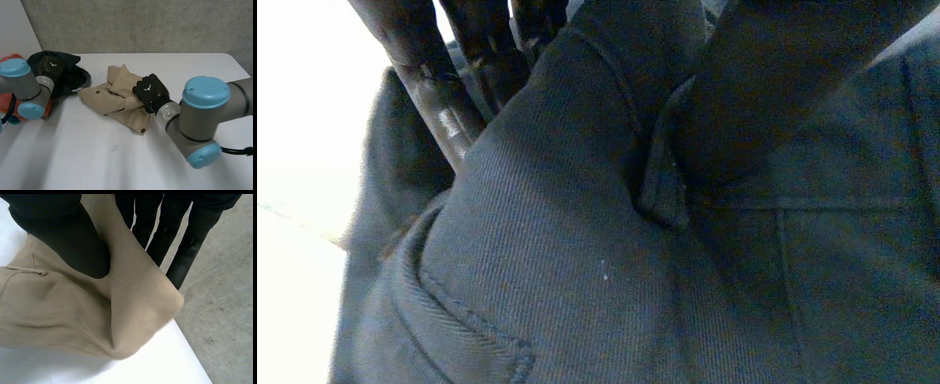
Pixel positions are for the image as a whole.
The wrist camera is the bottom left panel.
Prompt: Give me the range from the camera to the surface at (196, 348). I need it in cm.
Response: about 58 cm

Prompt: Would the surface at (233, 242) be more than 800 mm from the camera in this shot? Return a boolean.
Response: false

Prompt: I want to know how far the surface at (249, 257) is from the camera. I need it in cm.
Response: about 52 cm

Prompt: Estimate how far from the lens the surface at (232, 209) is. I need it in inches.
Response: about 22 in

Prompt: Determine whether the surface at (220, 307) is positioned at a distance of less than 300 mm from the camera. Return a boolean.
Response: false

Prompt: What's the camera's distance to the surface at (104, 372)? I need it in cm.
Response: about 22 cm

